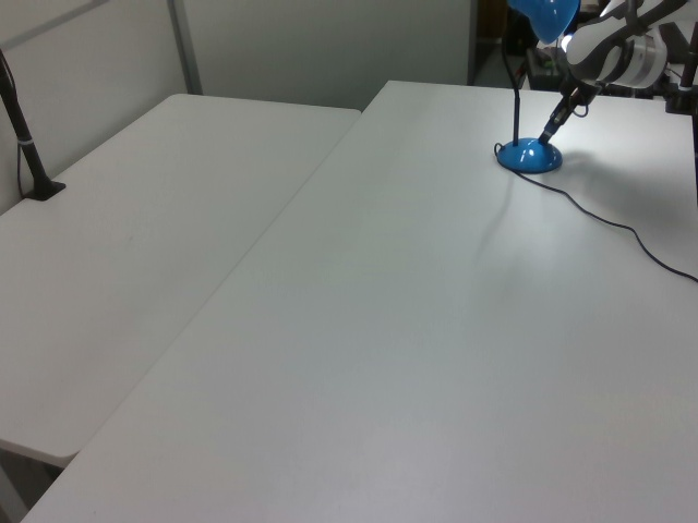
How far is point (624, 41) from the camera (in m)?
1.10
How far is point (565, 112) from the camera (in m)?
1.36
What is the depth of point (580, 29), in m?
1.16
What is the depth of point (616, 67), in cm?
115.2
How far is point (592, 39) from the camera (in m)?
1.13
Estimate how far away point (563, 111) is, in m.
1.36
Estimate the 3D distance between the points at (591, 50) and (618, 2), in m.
0.14
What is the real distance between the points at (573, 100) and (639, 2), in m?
0.30
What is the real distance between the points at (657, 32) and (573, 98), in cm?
20.4
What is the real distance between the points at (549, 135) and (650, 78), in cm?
28.0
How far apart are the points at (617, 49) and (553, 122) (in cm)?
25.6
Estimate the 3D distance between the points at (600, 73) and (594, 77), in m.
0.01
